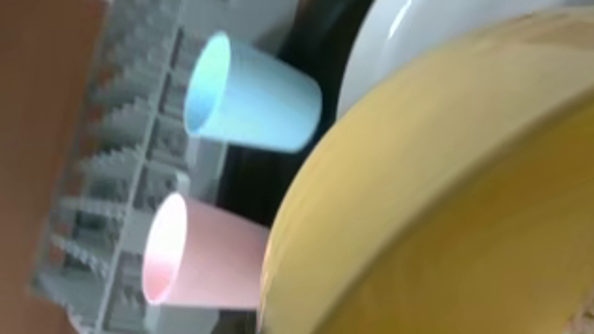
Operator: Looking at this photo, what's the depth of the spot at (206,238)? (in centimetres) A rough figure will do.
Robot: approximately 40 centimetres
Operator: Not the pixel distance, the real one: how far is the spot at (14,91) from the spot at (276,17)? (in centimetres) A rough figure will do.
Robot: approximately 70 centimetres
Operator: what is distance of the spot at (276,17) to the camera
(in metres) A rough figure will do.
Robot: approximately 0.54 metres
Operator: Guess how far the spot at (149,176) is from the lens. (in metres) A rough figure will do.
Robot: approximately 0.49 metres
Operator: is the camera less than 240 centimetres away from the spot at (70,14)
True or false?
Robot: true
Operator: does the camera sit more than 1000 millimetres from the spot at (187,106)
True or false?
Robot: false
